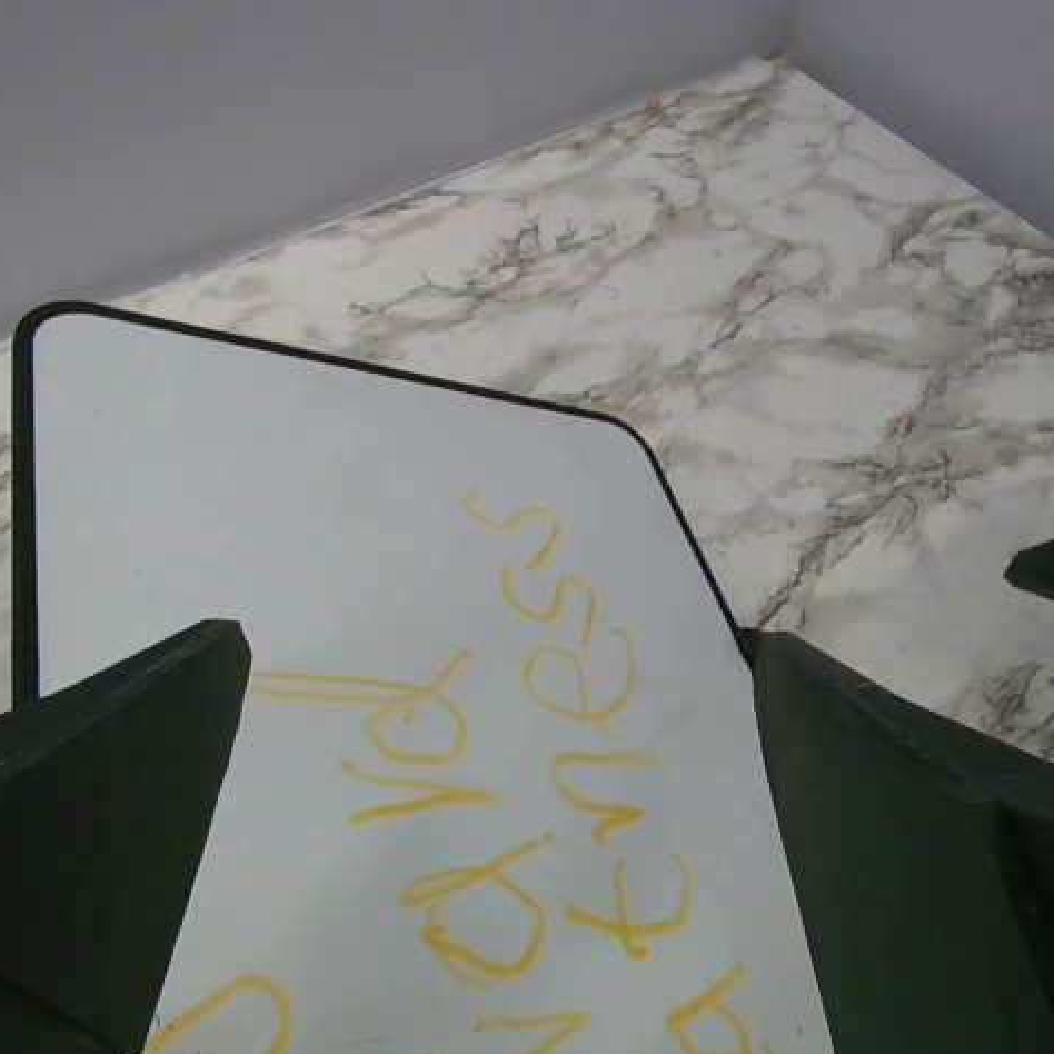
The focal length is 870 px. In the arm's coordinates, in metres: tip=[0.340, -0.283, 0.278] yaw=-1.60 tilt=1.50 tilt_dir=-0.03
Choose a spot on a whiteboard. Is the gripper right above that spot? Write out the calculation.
Whiteboard: at (492, 846)
Where the gripper would land: (483, 876)
Error right in the image ≈ 0.003 m
Error up in the image ≈ 0.010 m
Image right, in the arm's axes = (cos(yaw), sin(yaw)) = (cos(-1.60), sin(-1.60)) = (-0.029, -1.000)
Image up, in the arm's axes = (-sin(yaw), cos(yaw)) = (1.000, -0.029)
Move = error right · image right + error up · image up = 0.003 · (-0.029, -1.000) + 0.010 · (1.000, -0.029) = (0.010, -0.003) m
Goal = tip + move = (0.340, -0.283) + (0.010, -0.003) = (0.350, -0.286) m
Length of the move = √(0.010² + (-0.003)²) = 0.010 m
Lined up (within 0.02 m)? 0.010 < 0.02, so yes
